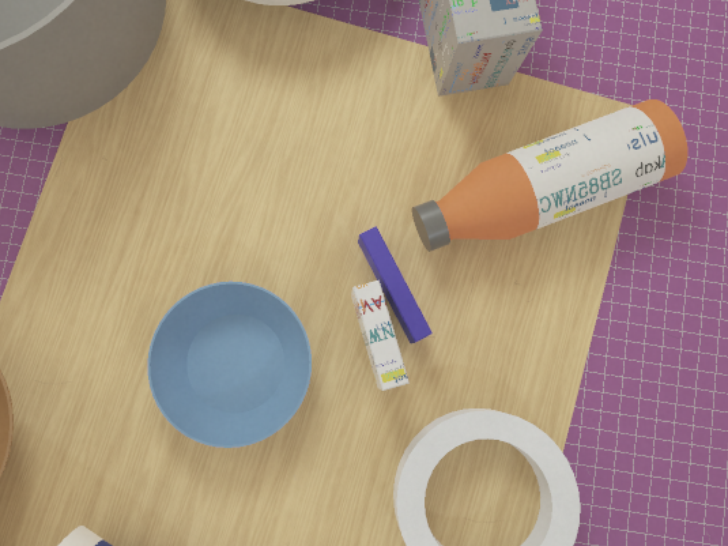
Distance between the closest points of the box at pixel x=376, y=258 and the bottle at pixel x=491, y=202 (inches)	0.9 inches
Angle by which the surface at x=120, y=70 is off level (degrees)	84°
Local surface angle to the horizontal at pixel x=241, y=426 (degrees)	54°
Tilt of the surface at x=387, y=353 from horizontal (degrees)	0°
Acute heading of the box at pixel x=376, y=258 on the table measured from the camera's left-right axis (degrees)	63°
